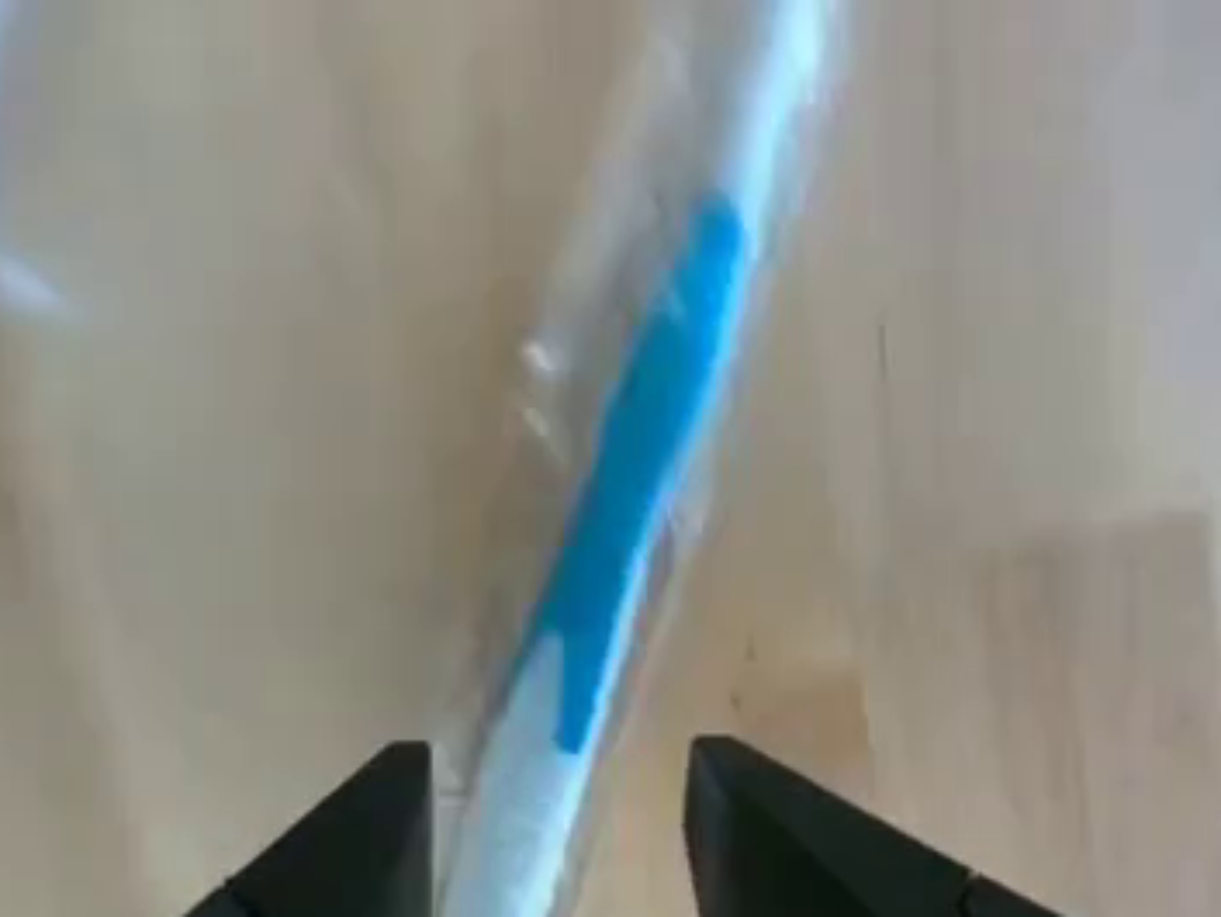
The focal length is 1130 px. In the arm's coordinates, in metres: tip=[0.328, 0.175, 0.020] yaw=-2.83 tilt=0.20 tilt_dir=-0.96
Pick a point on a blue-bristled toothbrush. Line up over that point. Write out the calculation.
Blue-bristled toothbrush: at (544, 735)
Where the gripper would land: (576, 722)
Gap right in the image ≈ -0.004 m
Gap up in the image ≈ -0.002 m
Image right, in the arm's axes = (cos(yaw), sin(yaw)) = (cos(-2.83), sin(-2.83)) = (-0.952, -0.307)
Image up, in the arm's axes = (-sin(yaw), cos(yaw)) = (0.307, -0.952)
Move = gap right · image right + gap up · image up = -0.004 · (-0.952, -0.307) + (-0.002) · (0.307, -0.952) = (0.003, 0.003) m
Goal = tip + move = (0.328, 0.175) + (0.003, 0.003) = (0.331, 0.178) m
Length of the move = √(0.003² + 0.003²) = 0.004 m
Lined up before the move (within 0.02 m)? 0.004 < 0.02, so yes
